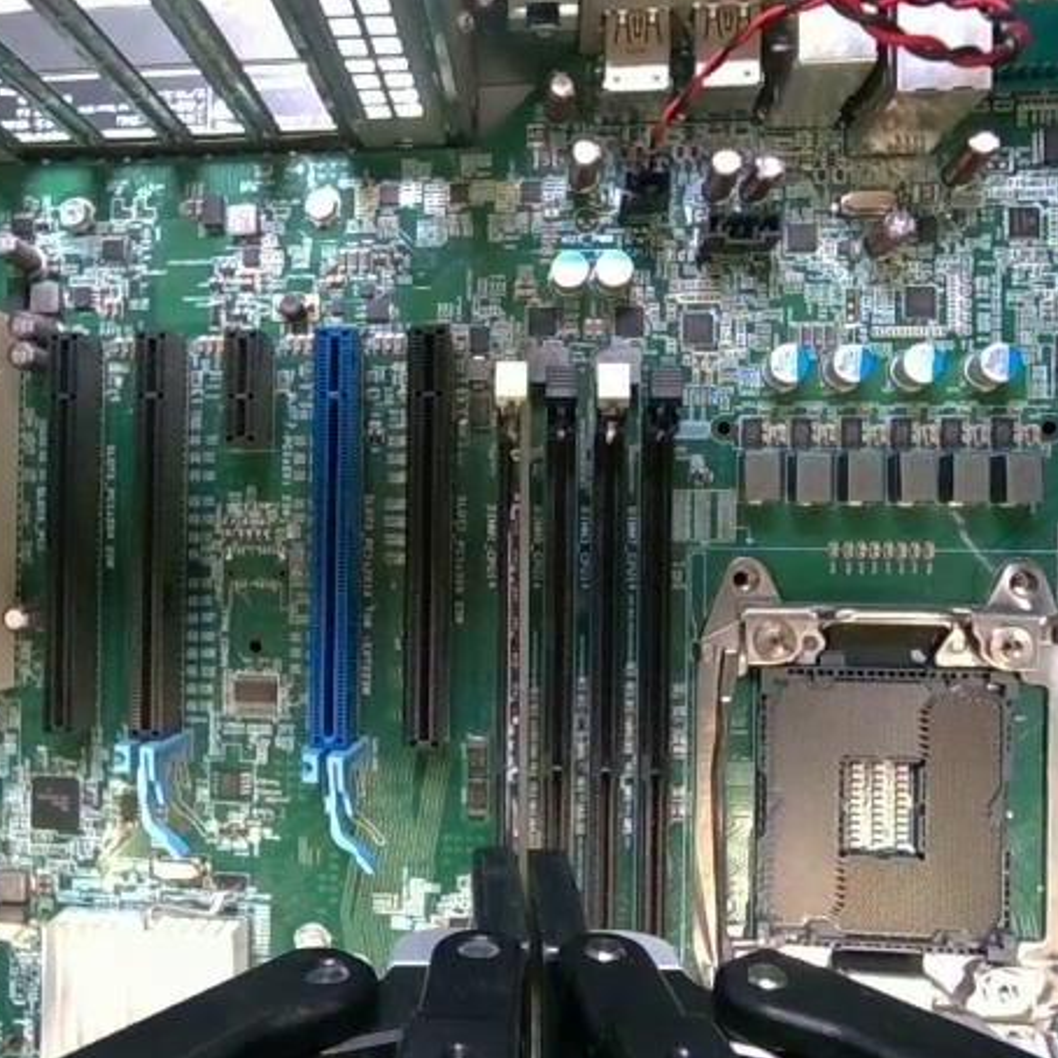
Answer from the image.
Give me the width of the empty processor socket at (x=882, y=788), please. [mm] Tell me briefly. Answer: In reality, the empty processor socket at (x=882, y=788) is 47 millimeters wide.
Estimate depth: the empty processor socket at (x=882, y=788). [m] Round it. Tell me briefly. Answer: The range from the camera to the empty processor socket at (x=882, y=788) is 0.19 meters.
